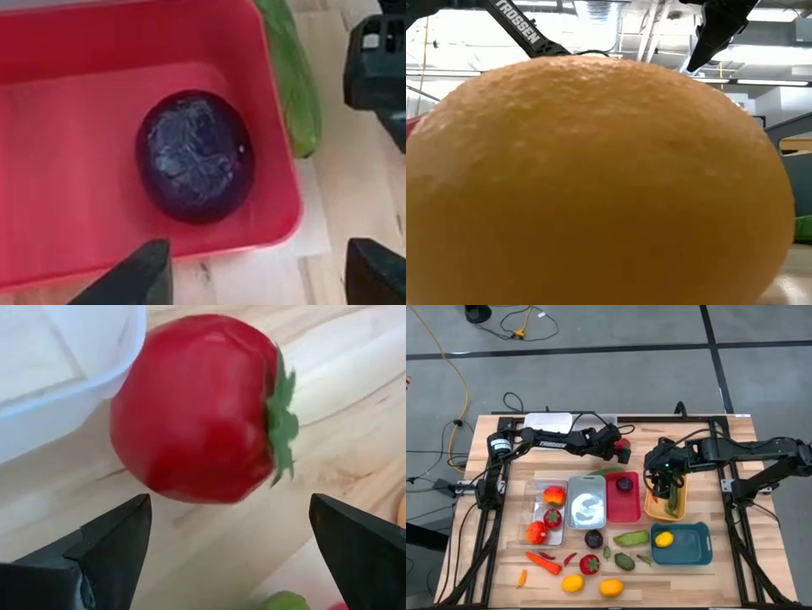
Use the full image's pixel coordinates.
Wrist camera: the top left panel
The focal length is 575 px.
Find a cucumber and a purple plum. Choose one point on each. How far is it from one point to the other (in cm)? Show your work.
Cucumber: at (270, 13), depth ~ 30.9 cm
Purple plum: at (198, 152), depth ~ 27.0 cm
Offset in the image plane ~ 8.5 cm
Depth offset = 30.9 - 27.0 = 3.9 cm
Distance = sqrt(offset in the image plane**2 + depth offset**2) = sqrt(8.5**2 + 3.9**2) = 9.4 cm
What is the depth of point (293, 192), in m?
0.266
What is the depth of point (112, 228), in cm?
31.1
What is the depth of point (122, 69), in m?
0.332
